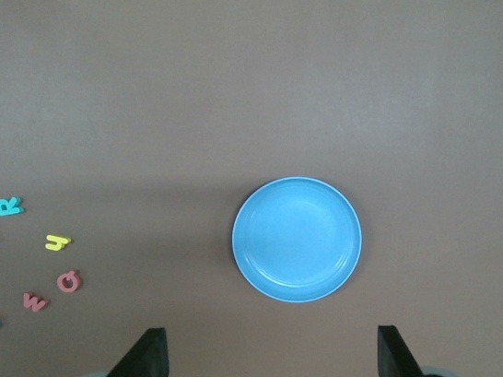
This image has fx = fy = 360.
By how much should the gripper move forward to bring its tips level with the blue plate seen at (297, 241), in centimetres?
The blue plate seen at (297, 241): 39.6 centimeters.
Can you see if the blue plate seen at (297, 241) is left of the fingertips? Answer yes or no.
no
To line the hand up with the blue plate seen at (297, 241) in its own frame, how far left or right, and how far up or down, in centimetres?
The gripper should go 1.5 centimeters right and 4.9 centimeters down.
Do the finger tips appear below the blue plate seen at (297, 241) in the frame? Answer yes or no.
Yes.
